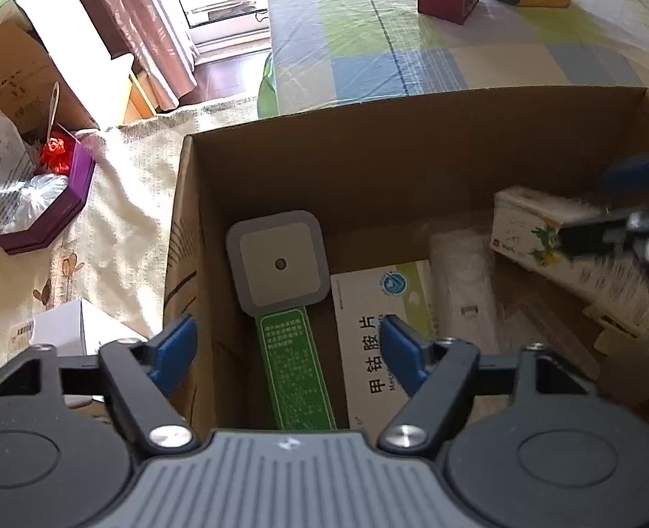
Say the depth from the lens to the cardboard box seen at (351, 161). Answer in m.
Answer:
0.244
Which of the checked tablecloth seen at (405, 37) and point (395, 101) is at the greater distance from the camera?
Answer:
checked tablecloth seen at (405, 37)
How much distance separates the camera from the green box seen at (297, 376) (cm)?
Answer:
21.4
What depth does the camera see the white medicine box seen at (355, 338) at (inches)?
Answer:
9.9
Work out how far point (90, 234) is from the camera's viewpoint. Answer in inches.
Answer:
26.7
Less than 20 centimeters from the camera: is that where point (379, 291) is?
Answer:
no
